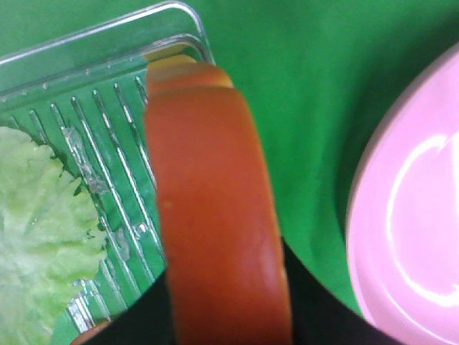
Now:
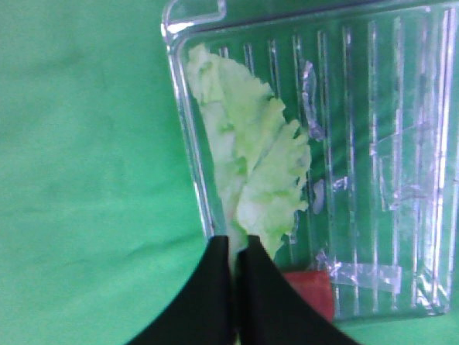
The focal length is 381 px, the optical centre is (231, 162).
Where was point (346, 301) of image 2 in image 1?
hidden
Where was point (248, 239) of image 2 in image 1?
on the gripper
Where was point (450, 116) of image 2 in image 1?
hidden
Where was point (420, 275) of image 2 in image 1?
hidden
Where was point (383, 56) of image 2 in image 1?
[136, 112]
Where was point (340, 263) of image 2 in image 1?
hidden
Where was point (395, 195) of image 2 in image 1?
hidden
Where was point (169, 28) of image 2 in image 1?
out of view
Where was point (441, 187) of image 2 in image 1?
hidden
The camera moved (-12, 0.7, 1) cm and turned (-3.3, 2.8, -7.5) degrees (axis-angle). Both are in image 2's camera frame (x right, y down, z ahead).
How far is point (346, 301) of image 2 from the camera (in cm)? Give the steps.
In image 1: hidden, so can't triangulate
Estimated depth: about 22.5 cm
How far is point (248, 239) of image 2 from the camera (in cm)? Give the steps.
In image 1: it moves with the camera, so can't triangulate
Estimated depth: about 11.2 cm
